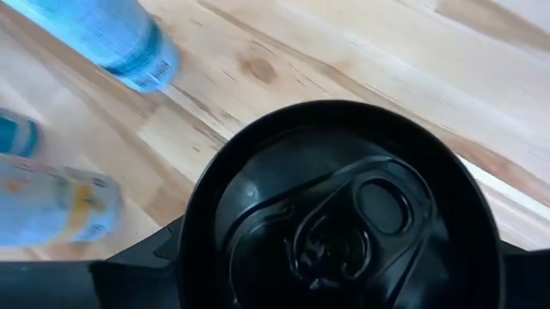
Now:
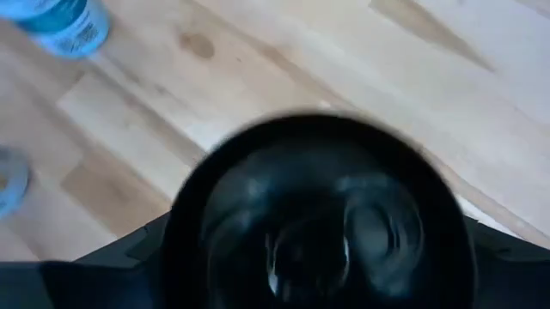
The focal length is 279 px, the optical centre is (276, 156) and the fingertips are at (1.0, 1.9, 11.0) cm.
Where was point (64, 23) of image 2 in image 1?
[140, 62]
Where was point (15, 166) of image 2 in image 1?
[108, 192]
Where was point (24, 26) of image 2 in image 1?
[110, 69]
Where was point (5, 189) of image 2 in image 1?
[104, 212]
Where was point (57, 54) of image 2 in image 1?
[134, 89]
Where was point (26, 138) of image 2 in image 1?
[114, 166]
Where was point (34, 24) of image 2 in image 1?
[117, 67]
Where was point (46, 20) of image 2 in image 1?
[127, 61]
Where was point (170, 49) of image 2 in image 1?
[233, 76]
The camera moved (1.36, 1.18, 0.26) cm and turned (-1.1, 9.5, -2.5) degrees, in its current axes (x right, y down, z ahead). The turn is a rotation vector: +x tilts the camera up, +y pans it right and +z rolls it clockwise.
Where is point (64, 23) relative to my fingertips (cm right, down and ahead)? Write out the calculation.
Match in image 1: (140, 62)
Lens distortion: small, but the point shifts too little to triangulate reliably
Depth by eye: about 19.3 cm
Right of the camera: about -14.9 cm
Down from the camera: about -9.3 cm
From the fingertips = (right, down, depth) - fingertips = (-14.9, -9.3, 19.3) - (1.0, 1.9, 11.0) = (-15.9, -11.2, 8.3) cm
If I closed now, would that point be between the fingertips? no
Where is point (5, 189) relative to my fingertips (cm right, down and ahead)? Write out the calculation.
Match in image 1: (104, 212)
Lens distortion: small
Without the rotation = (104, 212) rotated by (1.1, -9.5, 2.5) degrees = (30, 204)
Disparity in x = 30 - 5 = 25 px
Pixels from centre = 30 - 276 = -246 px
Depth = (focal length * move right - pixels from centre * move ahead) / disparity = (279 * 1.36 - (-246) * 0.26) / 25 = (379.44 - (-63.96)) / 25 = 443.4 / 25 = 17.7 cm
Right of the camera: about -17.4 cm
Down from the camera: about 2.1 cm
From the fingertips = (right, down, depth) - fingertips = (-17.4, 2.1, 17.7) - (1.0, 1.9, 11.0) = (-18.4, 0.2, 6.7) cm
If I closed now, would that point be between the fingertips? no
